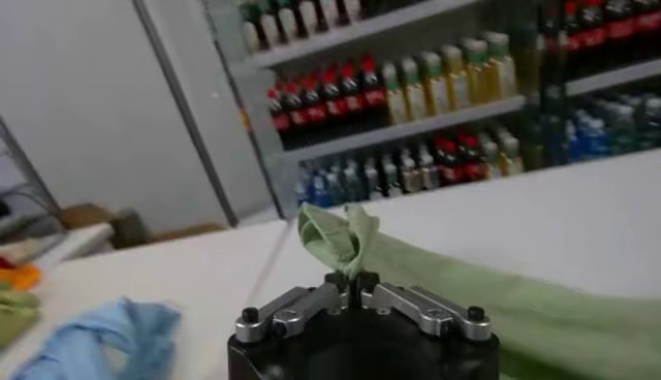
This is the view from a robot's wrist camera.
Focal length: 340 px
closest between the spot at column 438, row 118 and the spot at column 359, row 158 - the spot at column 438, row 118
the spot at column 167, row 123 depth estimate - 1.97 m
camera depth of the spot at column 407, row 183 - 1.30 m
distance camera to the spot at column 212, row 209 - 2.19 m
